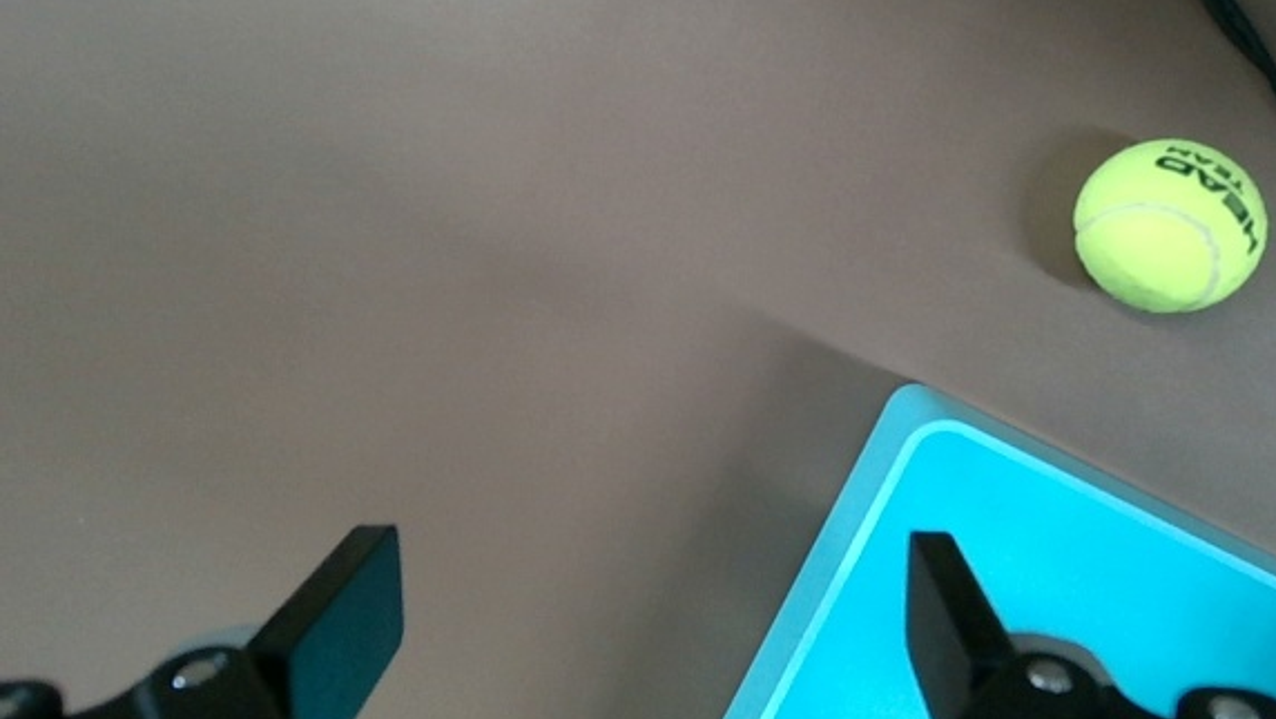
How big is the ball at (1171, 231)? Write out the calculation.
Real size ≈ 6.5 cm
Opposite edges: (1171, 139), (1171, 313)
Size in pixels = 313 − 139 = 174 px
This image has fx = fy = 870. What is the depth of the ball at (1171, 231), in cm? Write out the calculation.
Distance from the camera = focal length × real size / size in pixels = 870 × 6.5 / 174 = 32.5 cm
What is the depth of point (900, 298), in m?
0.375
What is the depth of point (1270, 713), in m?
0.095
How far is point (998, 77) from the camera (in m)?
0.366
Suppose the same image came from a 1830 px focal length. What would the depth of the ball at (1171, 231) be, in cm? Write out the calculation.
Distance from the camera = focal length × real size / size in pixels = 1830 × 6.5 / 174 = 68.4 cm
